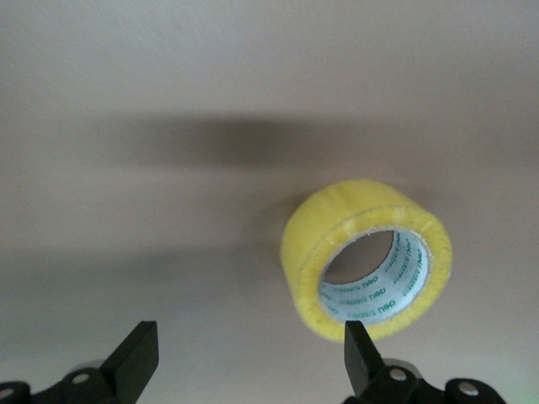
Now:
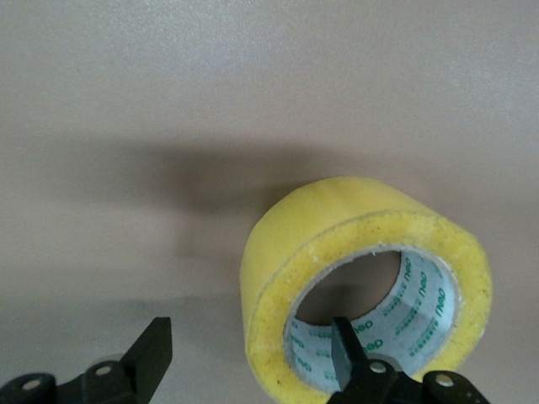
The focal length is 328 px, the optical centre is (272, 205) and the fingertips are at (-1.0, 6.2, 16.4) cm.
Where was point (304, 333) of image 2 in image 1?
[330, 290]
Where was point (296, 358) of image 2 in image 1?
[326, 306]
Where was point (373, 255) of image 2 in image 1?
[368, 235]
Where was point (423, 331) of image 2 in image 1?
[411, 278]
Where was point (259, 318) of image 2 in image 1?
[301, 283]
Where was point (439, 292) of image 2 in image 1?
[418, 251]
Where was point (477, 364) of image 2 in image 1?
[449, 295]
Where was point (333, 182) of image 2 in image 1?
[339, 185]
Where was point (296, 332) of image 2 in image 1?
[324, 290]
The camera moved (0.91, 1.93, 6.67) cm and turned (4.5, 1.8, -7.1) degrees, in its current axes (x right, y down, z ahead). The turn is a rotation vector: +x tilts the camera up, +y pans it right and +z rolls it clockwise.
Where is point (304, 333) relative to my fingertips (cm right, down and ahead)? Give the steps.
Match in image 1: (330, 290)
Lens distortion: small
Corrected for the turn = (330, 290) rotated by (-4.5, -1.8, 7.1) degrees = (308, 324)
Parallax in y = 324 − 333 = -9 px, too small to triangulate
Depth ≈ 17.1 cm
Right of the camera = (x − centre x) × depth ÷ focal length = (304 − 272) × 17.1 ÷ 328 = 1.7 cm
Down from the camera = (y − centre y) × depth ÷ focal length = (333 − 205) × 17.1 ÷ 328 = 6.7 cm
From the fingertips = (right, down, depth) − fingertips = (1.7, 6.7, 17.1) − (-1.0, 6.2, 16.4) = (2.7, 0.5, 0.7) cm
Between the fingers? maybe
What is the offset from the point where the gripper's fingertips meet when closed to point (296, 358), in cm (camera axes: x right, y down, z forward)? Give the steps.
Match in image 1: (326, 306)
Lens distortion: small
Corrected for the turn = (326, 306) rotated by (-4.5, -1.8, 7.1) degrees = (302, 340)
Parallax in y = 340 − 358 = -18 px
Pixels from centre = 340 − 205 = 135 px
Depth = (focal length × move down − pixels from centre × move ahead) ÷ parallax = (328 × 1.93 − 135 × 6.67) ÷ (-18) = (633.04 − 900.45) ÷ (-18) = -267.41 ÷ (-18) = 14.9 cm
Right of the camera = (x − centre x) × depth ÷ focal length = (296 − 272) × 14.9 ÷ 328 = 1.1 cm
Down from the camera = (y − centre y) × depth ÷ focal length = (358 − 205) × 14.9 ÷ 328 = 7.0 cm
From the fingertips = (right, down, depth) − fingertips = (1.1, 7.0, 14.9) − (-1.0, 6.2, 16.4) = (2.1, 0.8, -1.5) cm
Between the fingers? maybe
